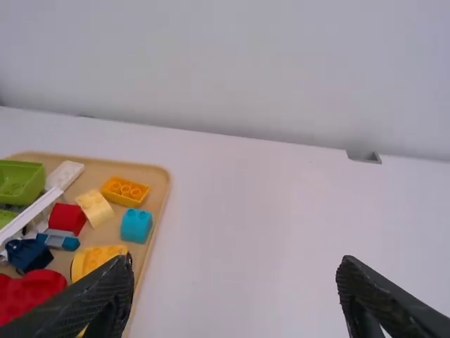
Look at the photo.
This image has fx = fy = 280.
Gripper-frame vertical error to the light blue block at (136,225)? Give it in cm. down by 14.3
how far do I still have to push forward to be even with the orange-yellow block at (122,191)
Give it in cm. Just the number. 26.8
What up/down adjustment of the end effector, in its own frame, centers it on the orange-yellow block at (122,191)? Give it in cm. down by 12.5
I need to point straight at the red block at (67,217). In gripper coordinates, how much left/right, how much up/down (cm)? left by 20.7, down by 13.1
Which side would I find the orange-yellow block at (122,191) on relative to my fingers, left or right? left
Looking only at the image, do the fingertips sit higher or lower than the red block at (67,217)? lower
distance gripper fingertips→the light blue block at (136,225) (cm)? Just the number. 28.4
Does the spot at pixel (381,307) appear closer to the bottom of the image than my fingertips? yes
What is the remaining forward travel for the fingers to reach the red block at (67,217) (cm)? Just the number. 21.4
